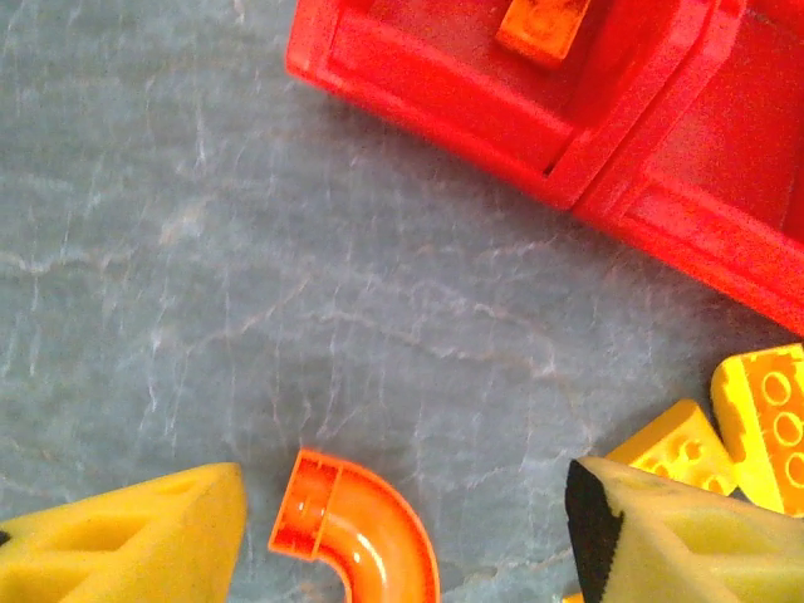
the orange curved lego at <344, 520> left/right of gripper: left
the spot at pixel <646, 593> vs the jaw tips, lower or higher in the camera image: lower
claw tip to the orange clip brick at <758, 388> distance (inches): 6.9
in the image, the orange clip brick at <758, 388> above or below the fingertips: above
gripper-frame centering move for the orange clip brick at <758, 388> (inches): 5.6 to the right, then 1.7 down
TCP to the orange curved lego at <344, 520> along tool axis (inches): 1.9
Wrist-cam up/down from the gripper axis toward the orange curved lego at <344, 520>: down
